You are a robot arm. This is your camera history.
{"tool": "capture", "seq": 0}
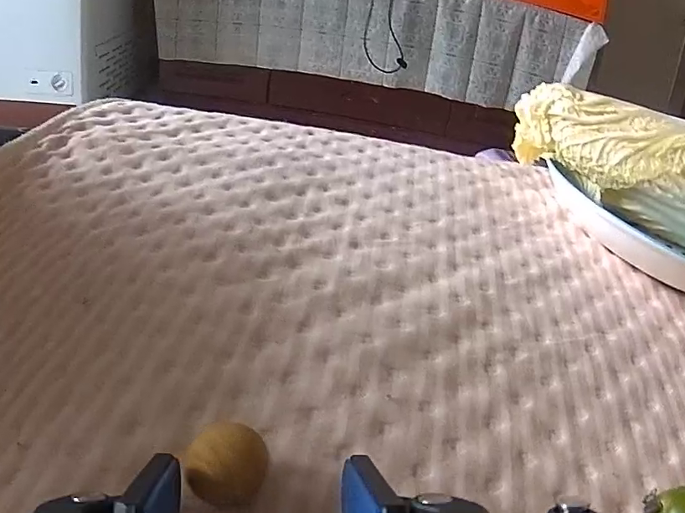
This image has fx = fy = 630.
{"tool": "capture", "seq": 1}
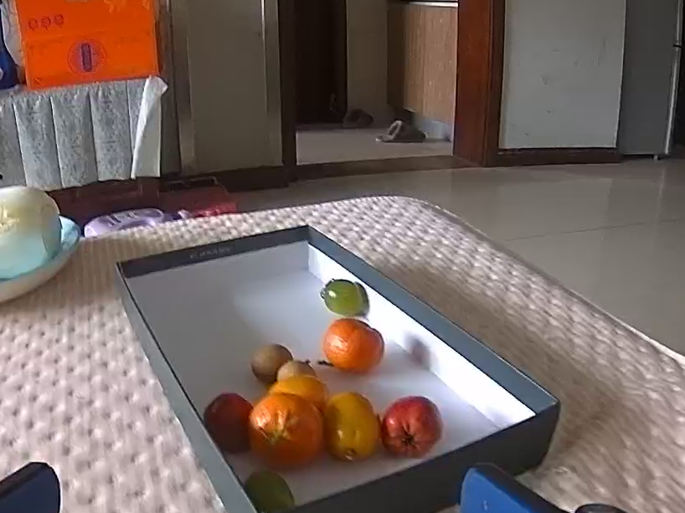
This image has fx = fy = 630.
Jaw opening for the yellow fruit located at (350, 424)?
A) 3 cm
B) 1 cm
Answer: A
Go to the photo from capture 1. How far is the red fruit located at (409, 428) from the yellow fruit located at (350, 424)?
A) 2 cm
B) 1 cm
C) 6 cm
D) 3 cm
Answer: D
